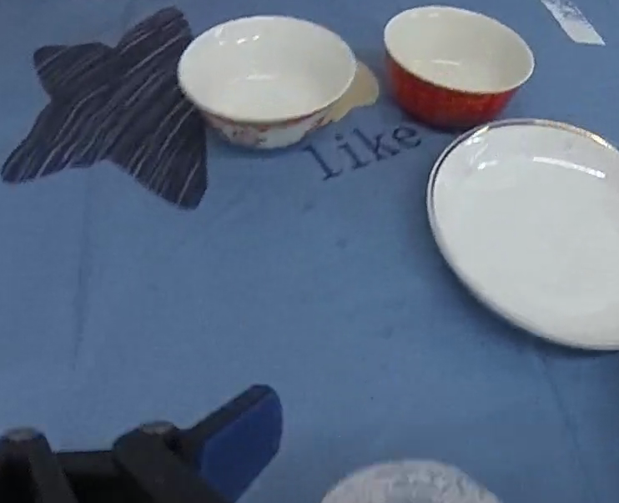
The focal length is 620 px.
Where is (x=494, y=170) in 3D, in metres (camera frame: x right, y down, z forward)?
(0.119, -0.053, 0.390)

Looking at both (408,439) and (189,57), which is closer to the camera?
(408,439)

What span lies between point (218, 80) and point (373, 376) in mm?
227

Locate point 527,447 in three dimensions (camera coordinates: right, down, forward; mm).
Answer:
(107, 100, 291)

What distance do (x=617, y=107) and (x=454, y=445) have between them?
34.0cm

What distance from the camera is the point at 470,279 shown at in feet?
1.042

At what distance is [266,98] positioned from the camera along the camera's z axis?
0.429m

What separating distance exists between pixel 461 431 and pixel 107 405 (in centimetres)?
17.9

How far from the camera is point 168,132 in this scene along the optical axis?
0.419 metres

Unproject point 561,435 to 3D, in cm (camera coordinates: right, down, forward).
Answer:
(12.7, 9.7, 29.5)

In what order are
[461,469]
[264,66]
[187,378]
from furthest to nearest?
[264,66], [187,378], [461,469]

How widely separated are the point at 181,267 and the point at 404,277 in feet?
0.419

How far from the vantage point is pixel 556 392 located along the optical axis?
1.016 ft

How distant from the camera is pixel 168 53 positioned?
0.477 m

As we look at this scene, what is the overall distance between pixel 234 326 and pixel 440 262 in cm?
12.6

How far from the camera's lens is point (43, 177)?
1.277 feet

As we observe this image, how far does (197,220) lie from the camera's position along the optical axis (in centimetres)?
37.3

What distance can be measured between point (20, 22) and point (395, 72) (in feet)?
1.163

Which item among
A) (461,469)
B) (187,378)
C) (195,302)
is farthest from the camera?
(195,302)

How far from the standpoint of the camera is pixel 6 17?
1.670ft

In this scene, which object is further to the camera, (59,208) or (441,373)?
(59,208)

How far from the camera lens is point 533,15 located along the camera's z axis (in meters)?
0.556

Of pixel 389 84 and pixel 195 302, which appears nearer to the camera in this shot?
pixel 195 302
